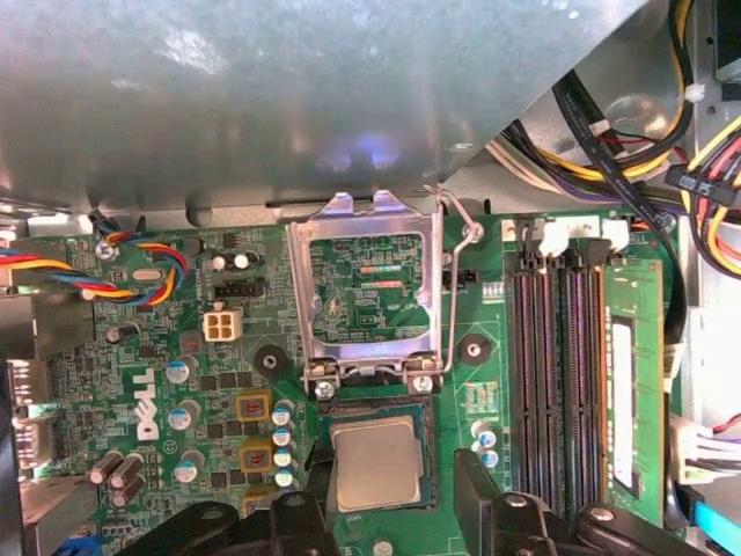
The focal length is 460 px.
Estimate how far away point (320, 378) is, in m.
0.167
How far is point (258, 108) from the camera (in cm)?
6.9
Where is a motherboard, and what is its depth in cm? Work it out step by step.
Location: (191, 400)
Edge pixels: (33, 397), (660, 378)
Apparent size = √((660 − 33)² + (397 − 378)²) = 627 px
Actual size ≈ 21.0 cm
Distance = focal length × actual size / apparent size = 460 × 21.0 / 627 = 15.4 cm
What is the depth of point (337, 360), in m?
0.165
